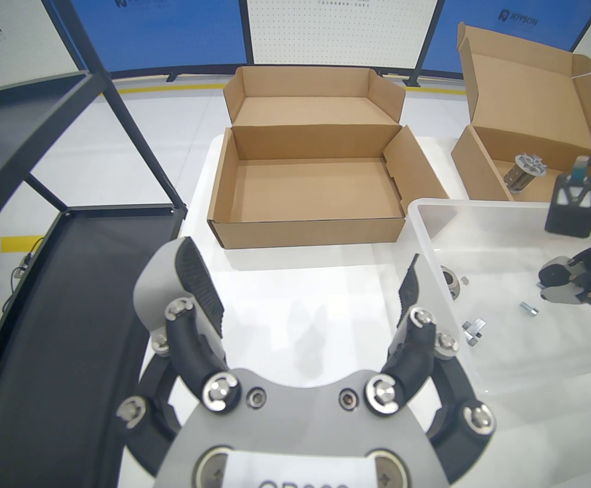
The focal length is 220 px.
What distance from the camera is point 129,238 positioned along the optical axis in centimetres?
51.7

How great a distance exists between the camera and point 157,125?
4.621 feet

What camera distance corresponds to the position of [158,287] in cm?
8.6

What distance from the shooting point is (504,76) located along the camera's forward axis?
1.344 feet

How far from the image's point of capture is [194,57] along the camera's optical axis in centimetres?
151.0

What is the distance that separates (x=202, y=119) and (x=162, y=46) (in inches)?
24.86

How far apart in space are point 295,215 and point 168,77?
2.078 m

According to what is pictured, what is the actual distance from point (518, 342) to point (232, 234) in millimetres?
396

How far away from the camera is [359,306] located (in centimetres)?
28.5

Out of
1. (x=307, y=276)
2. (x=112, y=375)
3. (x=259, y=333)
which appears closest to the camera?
(x=259, y=333)

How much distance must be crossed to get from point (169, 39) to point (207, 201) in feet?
6.022

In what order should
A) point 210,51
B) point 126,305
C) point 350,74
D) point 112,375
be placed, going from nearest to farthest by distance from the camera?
point 112,375
point 126,305
point 350,74
point 210,51

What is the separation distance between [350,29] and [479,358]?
2.003 m

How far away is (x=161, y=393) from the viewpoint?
76 mm

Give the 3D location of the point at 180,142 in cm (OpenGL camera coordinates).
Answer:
(-67.9, 62.6, -131.5)

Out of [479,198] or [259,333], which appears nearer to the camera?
[259,333]

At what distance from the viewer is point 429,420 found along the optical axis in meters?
0.219

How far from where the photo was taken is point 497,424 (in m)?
0.215

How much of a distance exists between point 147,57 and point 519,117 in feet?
7.071

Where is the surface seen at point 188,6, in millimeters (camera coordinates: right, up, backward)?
(-664, 1521, -1277)

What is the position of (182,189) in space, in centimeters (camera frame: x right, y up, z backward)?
(-56.3, 29.0, -112.3)

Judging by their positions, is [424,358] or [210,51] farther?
[210,51]

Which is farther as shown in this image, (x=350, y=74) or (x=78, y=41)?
(x=350, y=74)
